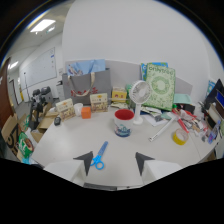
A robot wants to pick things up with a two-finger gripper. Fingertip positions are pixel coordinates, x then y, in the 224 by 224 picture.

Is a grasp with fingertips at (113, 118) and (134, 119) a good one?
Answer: Yes

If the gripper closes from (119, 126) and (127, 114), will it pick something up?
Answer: No

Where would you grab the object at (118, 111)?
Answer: [[113, 119], [134, 120]]

